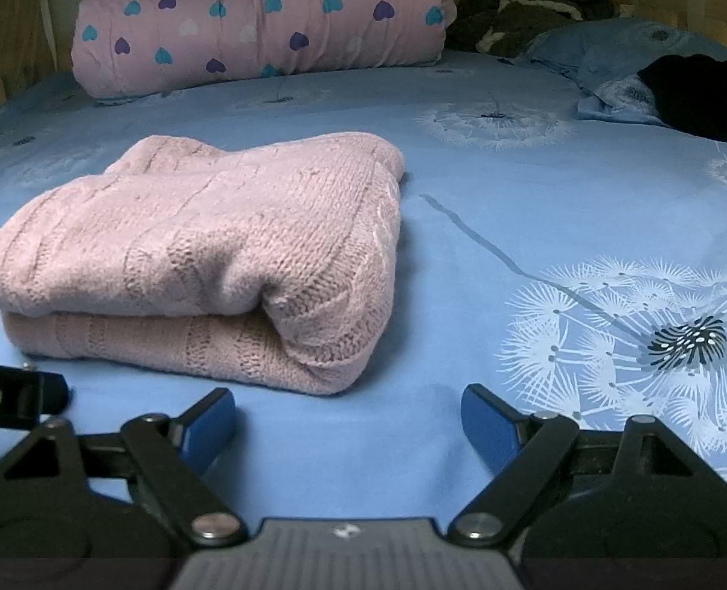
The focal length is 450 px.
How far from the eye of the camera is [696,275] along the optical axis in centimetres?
21.1

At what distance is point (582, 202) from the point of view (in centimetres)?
29.2

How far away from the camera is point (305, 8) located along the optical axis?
2.457 feet

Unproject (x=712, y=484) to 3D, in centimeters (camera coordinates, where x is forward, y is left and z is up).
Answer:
(5.4, -5.9, -3.2)

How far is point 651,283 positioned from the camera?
20.9cm

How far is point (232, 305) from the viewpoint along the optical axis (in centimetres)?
14.7

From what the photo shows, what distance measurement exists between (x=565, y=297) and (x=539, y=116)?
365 mm

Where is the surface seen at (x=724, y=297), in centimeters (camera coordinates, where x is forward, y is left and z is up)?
(16.9, -17.8, -0.1)

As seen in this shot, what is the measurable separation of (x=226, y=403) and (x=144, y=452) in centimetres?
5.4

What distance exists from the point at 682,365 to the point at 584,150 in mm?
304

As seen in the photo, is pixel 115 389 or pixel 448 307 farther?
pixel 448 307

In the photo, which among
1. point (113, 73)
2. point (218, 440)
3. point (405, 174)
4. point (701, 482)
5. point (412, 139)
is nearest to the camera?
point (701, 482)

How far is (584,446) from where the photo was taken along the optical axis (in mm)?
84

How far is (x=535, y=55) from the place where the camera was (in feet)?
2.79

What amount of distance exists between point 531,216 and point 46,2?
6.200ft

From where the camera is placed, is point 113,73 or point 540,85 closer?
point 540,85

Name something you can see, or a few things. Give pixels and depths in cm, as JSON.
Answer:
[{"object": "blue pillow", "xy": [602, 61], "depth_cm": 63.3}]

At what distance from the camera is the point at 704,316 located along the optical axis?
166 millimetres
